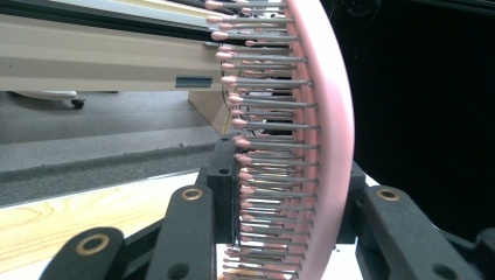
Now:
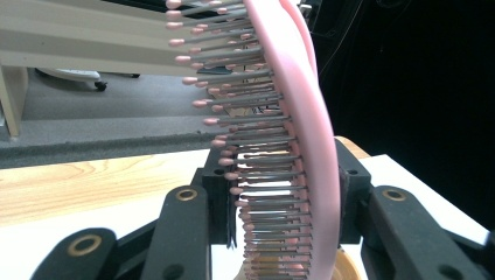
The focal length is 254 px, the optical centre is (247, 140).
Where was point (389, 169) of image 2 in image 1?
hidden
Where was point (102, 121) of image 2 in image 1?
[80, 141]
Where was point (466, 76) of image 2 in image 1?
[433, 80]
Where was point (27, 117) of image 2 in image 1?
[1, 140]
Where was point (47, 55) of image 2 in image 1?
[16, 77]
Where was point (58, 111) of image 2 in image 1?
[33, 132]
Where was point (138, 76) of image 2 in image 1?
[117, 92]
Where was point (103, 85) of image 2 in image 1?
[80, 103]
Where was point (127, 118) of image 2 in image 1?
[107, 135]
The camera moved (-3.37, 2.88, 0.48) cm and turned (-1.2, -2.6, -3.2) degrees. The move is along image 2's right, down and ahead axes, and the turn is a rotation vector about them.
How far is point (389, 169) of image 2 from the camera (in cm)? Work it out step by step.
In image 1: hidden, so can't triangulate
Estimated depth ≈ 46.4 cm
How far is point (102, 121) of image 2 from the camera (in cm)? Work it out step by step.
In image 1: (80, 141)
Lens distortion: small
Without the rotation = (80, 141) rotated by (1.2, 2.6, 3.2) degrees = (96, 127)
Disparity in x = 96 - 102 = -6 px, too small to triangulate
Estimated depth ≈ 135.8 cm
